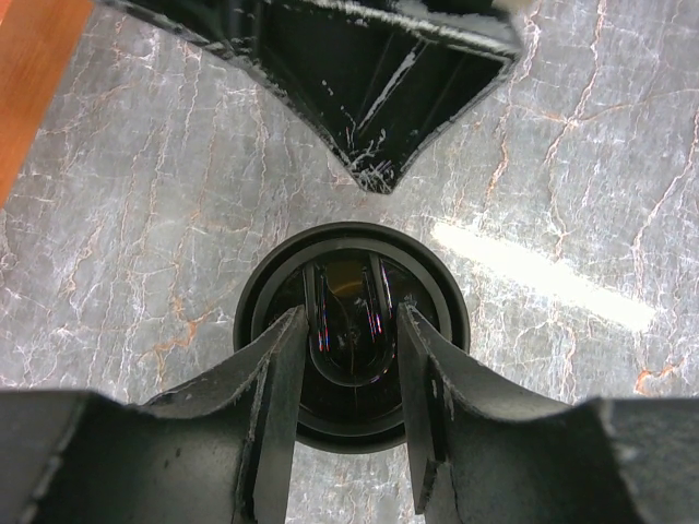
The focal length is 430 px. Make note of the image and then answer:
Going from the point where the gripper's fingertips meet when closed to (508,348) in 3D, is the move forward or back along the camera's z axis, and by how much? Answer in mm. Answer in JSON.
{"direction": "forward", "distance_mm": 104}

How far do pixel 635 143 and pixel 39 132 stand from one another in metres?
0.377

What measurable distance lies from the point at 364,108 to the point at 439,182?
146 millimetres

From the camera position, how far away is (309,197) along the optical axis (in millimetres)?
265

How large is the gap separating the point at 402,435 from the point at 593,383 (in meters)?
0.159

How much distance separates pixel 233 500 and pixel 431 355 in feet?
0.166

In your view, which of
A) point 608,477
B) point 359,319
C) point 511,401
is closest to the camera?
point 608,477

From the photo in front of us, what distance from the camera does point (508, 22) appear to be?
9.7 cm

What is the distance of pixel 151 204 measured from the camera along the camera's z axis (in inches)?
10.61

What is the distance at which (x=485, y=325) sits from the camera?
0.255 metres

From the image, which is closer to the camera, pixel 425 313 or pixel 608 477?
pixel 608 477

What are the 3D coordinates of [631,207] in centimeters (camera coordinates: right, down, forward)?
(16.6, -3.4, 25.6)

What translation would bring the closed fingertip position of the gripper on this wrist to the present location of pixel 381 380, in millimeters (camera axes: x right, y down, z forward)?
(11, 23, 1)

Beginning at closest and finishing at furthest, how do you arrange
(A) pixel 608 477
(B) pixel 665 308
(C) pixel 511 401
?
1. (A) pixel 608 477
2. (C) pixel 511 401
3. (B) pixel 665 308

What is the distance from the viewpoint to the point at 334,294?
0.154m

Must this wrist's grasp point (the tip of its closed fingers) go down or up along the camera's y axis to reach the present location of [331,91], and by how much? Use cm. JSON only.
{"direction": "up", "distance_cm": 6.7}

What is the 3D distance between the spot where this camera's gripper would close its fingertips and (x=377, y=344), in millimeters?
14

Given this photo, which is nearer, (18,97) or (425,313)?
(425,313)

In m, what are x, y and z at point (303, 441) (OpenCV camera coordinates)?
(-0.019, 0.063, 0.151)

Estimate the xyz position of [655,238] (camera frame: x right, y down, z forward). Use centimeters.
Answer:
(18.0, -1.5, 25.4)

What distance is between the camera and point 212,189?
10.56 inches

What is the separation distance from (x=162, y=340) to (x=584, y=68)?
311mm

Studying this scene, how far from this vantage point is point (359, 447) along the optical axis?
150 mm

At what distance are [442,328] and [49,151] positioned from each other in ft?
0.909

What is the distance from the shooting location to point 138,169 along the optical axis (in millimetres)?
271

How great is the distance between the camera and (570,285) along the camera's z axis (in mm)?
254
